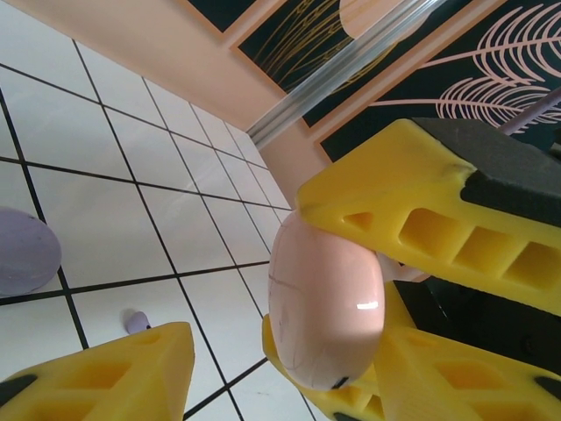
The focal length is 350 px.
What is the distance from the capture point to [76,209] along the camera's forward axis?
25.4 cm

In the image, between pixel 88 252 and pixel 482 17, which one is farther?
pixel 482 17

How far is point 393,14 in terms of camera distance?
68.1cm

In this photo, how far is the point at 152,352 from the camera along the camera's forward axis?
0.076 meters

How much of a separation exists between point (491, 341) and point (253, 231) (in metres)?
0.380

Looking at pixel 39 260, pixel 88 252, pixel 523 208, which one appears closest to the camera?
pixel 523 208

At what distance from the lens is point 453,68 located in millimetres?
654

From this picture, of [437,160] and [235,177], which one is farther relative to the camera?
[235,177]

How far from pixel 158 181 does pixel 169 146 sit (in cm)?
8.2

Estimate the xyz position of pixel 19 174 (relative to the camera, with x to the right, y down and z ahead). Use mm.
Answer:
(-175, -25, 232)

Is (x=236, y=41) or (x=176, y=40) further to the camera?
(x=236, y=41)

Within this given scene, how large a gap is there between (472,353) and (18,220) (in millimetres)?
221

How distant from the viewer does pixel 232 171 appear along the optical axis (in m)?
0.548

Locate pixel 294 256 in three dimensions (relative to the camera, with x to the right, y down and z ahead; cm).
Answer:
(0.4, 1.1, 8.6)

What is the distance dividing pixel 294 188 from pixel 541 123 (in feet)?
1.520

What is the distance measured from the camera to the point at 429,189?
0.070 meters

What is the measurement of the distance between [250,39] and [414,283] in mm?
525

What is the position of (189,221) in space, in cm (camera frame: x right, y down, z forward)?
(-9.4, 1.0, 36.8)

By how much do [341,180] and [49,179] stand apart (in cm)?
24.7

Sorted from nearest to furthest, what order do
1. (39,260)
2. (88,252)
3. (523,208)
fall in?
1. (523,208)
2. (39,260)
3. (88,252)

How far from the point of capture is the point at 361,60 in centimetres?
71.7

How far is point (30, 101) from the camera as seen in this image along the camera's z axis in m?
0.278

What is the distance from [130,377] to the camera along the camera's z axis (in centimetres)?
6.6
